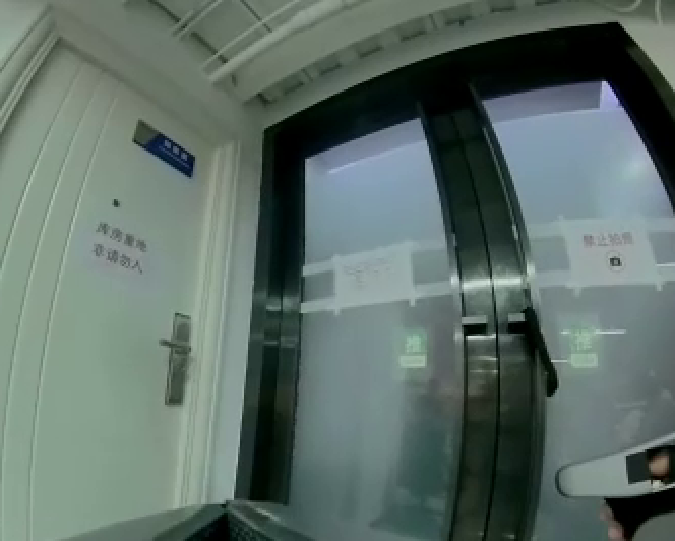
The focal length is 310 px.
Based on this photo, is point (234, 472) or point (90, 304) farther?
point (234, 472)

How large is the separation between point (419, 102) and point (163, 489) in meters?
1.904

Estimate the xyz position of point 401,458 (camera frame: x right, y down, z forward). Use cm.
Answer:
(25.9, 61.5, 96.7)

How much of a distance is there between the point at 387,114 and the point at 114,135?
123.0 centimetres

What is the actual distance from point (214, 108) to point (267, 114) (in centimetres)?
48.5

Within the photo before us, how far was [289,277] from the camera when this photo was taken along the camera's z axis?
1.451 metres

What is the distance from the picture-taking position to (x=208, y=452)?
892 millimetres

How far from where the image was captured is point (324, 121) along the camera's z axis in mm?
1687

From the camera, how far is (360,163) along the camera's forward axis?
1547 mm

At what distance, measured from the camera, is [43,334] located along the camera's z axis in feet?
1.732

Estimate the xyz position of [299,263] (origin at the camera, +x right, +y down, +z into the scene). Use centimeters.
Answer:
(-17.0, -3.6, 146.9)

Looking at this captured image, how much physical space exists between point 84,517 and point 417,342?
1231mm

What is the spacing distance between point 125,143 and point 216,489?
4.436ft

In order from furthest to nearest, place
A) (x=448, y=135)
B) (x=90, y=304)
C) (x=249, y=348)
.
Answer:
(x=448, y=135) → (x=249, y=348) → (x=90, y=304)

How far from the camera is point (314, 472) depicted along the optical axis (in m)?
1.055

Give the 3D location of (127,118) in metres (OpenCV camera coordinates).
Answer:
(-0.697, -0.609, 0.940)

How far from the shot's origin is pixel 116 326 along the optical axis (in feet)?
2.424

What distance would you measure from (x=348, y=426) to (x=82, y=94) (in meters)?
1.531

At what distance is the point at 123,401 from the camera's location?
69.1 cm

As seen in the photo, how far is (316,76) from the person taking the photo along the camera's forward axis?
1758 mm

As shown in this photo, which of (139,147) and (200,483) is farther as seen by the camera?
(139,147)

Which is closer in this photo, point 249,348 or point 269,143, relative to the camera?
point 249,348

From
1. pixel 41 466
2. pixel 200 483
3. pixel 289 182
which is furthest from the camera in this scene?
pixel 289 182
